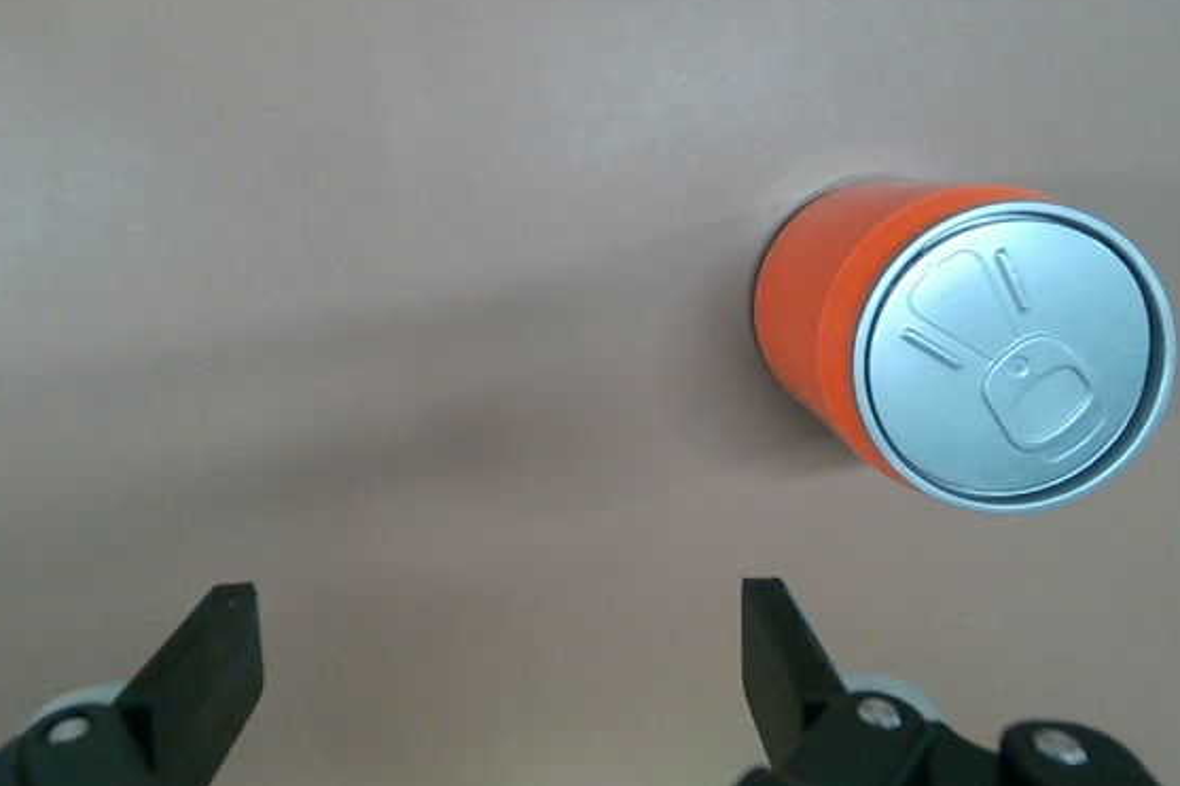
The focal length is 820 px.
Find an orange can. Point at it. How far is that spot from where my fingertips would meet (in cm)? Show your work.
Where the fingertips would meet: pixel (501, 592), depth: about 16.4 cm
Orange can: pixel (971, 331), depth: about 42.2 cm
Ahead = object depth - fingertip depth = 42.2 - 16.4 = 25.8 cm
Right of the fingertips: about 22.6 cm
Down from the fingertips: about -4.0 cm
Distance = sqrt(ahead^2 + right^2 + down^2) = sqrt(25.8^2 + 22.6^2 + (-4.0)^2) = 34.5 cm
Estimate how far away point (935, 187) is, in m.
0.476
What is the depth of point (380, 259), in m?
0.630
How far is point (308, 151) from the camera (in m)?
0.618
